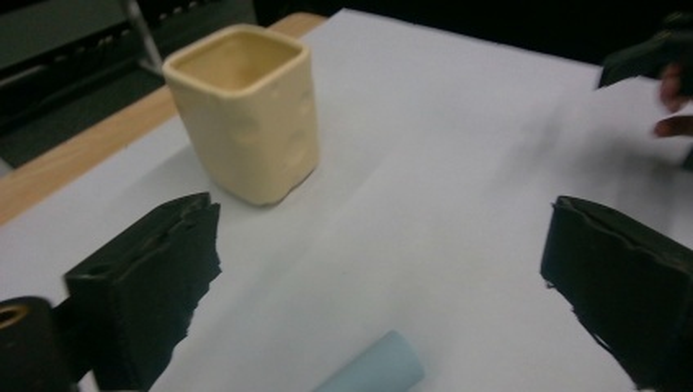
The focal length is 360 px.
What's the depth to the spot at (572, 219)?
[A] 0.040 meters
[B] 0.157 meters
[C] 0.020 meters
[D] 0.080 meters
[D]

What's the depth to the spot at (572, 89)?
[A] 0.411 meters
[B] 0.204 meters
[A]

What's the depth to the spot at (311, 157)?
[A] 0.180 meters
[B] 0.520 meters
[C] 0.885 meters
[D] 0.306 meters
[D]

